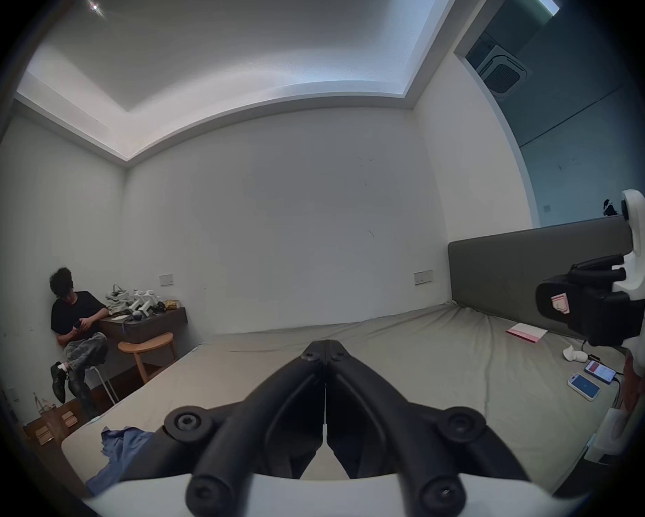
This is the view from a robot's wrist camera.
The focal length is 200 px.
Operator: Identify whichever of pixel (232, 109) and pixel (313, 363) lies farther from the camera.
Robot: Pixel (232, 109)
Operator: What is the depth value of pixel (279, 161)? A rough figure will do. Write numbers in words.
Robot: One hundred forty-four centimetres
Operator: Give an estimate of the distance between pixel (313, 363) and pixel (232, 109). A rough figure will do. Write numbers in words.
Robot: One hundred ninety-nine centimetres
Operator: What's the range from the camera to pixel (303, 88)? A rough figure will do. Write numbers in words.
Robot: One hundred thirty-five centimetres
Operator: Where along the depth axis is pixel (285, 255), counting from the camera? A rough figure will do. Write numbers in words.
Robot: One hundred forty-three centimetres
